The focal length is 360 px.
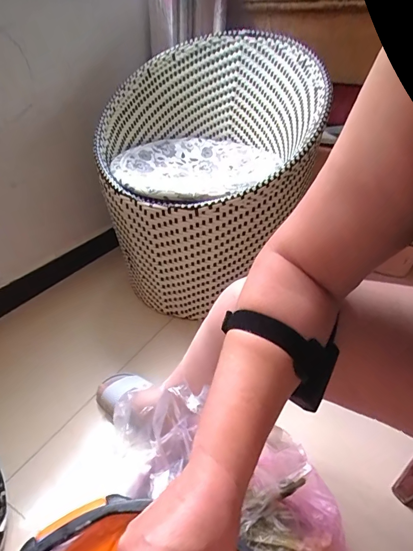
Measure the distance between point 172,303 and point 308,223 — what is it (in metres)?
0.727

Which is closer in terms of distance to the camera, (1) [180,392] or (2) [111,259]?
(1) [180,392]

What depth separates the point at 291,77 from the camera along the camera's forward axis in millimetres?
970

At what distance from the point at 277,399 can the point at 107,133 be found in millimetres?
929

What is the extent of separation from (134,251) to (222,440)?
74.5 centimetres

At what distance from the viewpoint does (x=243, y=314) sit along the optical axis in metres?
0.335

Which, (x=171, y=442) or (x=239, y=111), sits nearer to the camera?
(x=171, y=442)

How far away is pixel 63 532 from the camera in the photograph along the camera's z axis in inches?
13.59

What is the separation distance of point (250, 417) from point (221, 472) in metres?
0.044

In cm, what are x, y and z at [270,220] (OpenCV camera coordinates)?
(15.5, -13.3, 86.1)

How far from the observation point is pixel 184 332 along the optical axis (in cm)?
101.6

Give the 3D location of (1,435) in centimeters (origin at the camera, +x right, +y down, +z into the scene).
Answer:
(-52.9, 41.2, 92.4)

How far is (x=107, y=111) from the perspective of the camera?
1011mm

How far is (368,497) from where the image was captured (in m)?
0.663

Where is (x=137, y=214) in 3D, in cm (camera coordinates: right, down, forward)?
(-16.3, -14.4, 85.0)

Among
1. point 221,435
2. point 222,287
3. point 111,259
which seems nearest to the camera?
point 221,435

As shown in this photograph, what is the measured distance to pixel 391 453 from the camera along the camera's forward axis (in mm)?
682

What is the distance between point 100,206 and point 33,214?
0.356m

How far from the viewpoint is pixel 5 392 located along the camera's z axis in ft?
3.177

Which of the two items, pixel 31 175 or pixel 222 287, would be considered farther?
pixel 31 175

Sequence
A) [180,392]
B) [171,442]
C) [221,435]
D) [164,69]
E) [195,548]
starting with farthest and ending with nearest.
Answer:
[164,69] > [171,442] > [180,392] > [221,435] > [195,548]

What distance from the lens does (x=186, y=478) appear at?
26.8 cm

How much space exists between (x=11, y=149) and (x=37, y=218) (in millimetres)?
378
